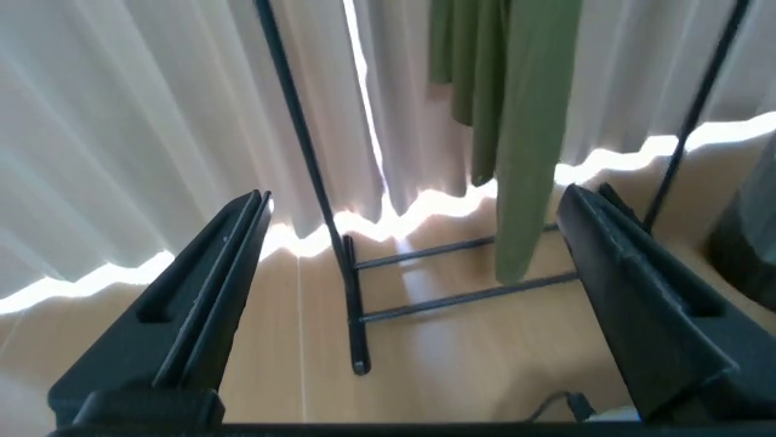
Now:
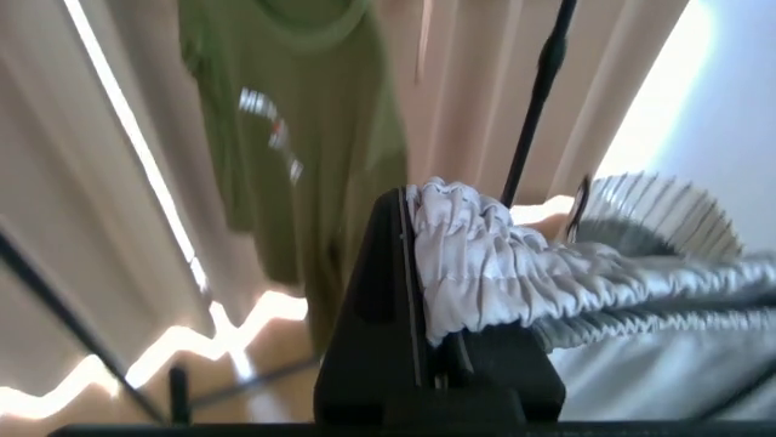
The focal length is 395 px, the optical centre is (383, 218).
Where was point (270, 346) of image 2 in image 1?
[430, 235]
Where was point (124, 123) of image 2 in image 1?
out of view
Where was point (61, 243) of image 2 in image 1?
[277, 95]
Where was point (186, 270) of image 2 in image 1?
[367, 136]
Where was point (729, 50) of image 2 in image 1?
out of view
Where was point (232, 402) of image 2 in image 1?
[393, 269]
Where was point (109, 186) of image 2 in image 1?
[319, 36]
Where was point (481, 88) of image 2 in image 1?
out of view
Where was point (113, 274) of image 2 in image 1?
[309, 136]
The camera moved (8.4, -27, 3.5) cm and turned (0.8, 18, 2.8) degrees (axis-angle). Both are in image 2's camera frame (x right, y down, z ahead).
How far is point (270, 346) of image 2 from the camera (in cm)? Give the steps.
Same point in image 1: (430, 235)
Lens distortion: small
Corrected for the turn = (430, 235) rotated by (-0.8, -18, -2.8) degrees = (306, 242)
Shift in y = 242 - 346 = -104 px
Pixels from centre = 242 - 218 = 24 px
Depth = (focal length * move down - pixels from centre * move ahead) / shift = (395 * (-27) - 24 * 3.5) / (-104) = (-10665 - 84) / (-104) = -10749 / (-104) = 103.4 cm
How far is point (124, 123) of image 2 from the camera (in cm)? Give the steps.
Same point in image 1: out of view, so can't triangulate
Depth by eye ~ 57.7 cm
